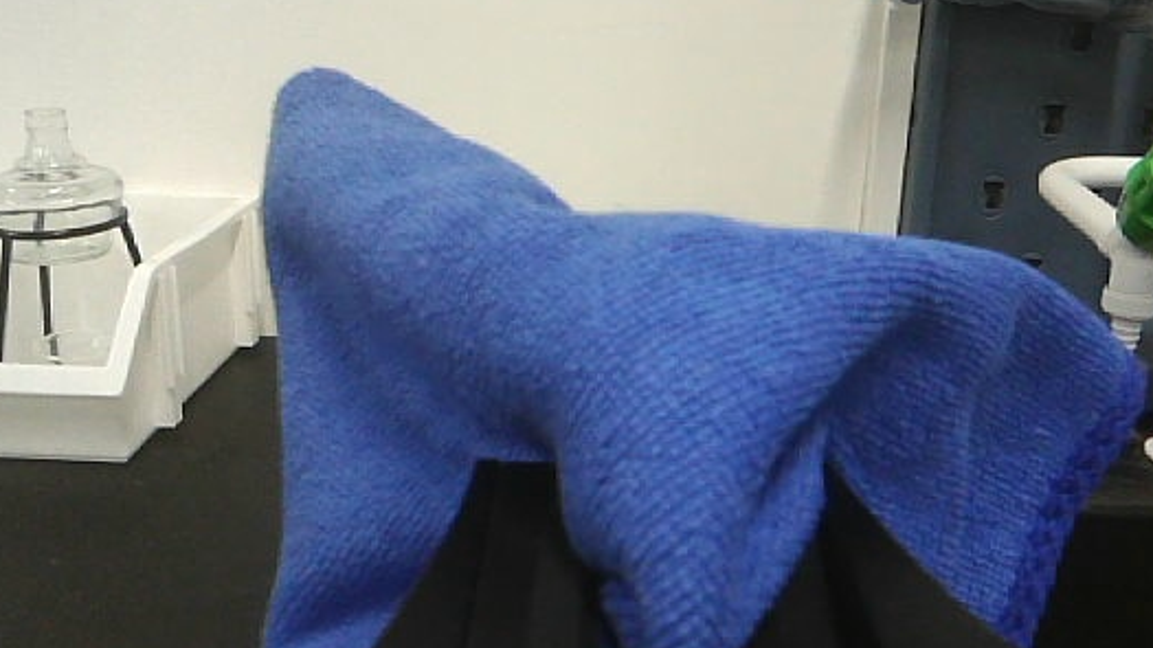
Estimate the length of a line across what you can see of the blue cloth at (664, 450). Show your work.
Real size ≈ 9.8 cm
Opposite edges: (283, 435), (1104, 469)
Size in the image = √((1104 - 283)² + (469 - 435)²) = 822 px
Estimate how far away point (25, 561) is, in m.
0.545
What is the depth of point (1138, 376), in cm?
12.9
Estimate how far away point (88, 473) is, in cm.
63.2
